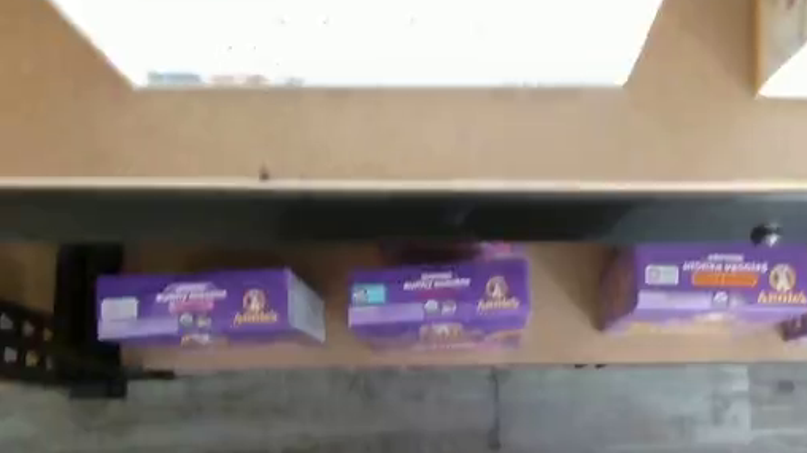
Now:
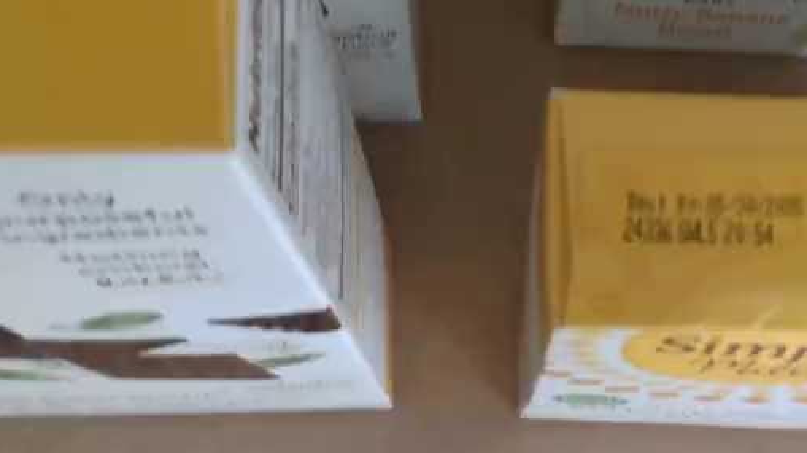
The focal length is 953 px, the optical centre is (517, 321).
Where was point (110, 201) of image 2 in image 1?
out of view
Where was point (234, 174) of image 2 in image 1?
out of view
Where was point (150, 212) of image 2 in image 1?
out of view
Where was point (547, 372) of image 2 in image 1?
out of view
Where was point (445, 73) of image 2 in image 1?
out of view
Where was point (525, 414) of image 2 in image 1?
[763, 90]
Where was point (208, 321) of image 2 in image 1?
out of view
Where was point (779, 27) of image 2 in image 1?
out of view
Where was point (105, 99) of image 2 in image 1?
out of view
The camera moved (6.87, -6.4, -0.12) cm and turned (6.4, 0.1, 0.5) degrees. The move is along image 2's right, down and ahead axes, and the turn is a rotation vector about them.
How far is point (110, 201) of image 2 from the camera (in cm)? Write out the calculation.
Same point in image 1: out of view, so can't triangulate
Depth ≈ 11.2 cm
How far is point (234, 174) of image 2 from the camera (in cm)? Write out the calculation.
Same point in image 1: out of view, so can't triangulate
Depth ≈ 10.7 cm
